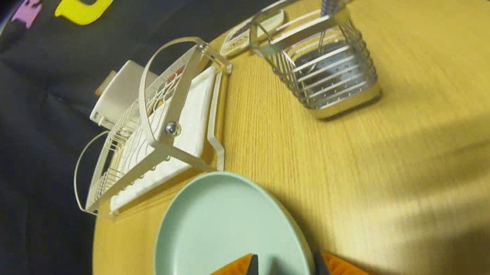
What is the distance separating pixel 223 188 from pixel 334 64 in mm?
153

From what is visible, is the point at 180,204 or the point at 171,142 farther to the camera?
the point at 180,204

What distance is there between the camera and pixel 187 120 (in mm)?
371

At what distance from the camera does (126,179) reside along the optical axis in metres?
0.266

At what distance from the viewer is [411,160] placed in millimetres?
121

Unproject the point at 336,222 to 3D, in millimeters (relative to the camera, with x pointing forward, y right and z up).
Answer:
(135, 62, -67)

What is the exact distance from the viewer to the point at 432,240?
0.083m

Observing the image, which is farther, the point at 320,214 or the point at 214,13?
the point at 214,13

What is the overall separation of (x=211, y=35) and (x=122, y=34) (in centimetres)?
34.8

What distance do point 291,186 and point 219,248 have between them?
3.78 inches

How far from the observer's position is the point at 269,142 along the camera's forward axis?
0.230m

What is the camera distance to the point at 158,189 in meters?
0.349

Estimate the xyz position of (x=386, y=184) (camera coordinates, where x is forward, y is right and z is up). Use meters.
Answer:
(0.126, 0.093, -0.034)

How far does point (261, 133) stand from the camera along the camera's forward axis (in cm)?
24.8

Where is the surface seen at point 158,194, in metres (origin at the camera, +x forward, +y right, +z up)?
(0.343, -0.146, -0.100)

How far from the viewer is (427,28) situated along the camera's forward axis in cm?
16.9

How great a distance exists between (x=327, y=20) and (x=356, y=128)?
10.3 cm

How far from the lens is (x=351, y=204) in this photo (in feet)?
0.444

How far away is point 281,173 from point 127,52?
85.7cm

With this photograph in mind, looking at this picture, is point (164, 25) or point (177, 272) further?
point (164, 25)

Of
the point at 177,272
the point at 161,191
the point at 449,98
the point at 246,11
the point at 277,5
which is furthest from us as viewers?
the point at 246,11

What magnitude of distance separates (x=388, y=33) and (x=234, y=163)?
0.258 meters

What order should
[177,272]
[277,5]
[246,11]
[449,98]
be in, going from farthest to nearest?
[246,11] → [177,272] → [277,5] → [449,98]
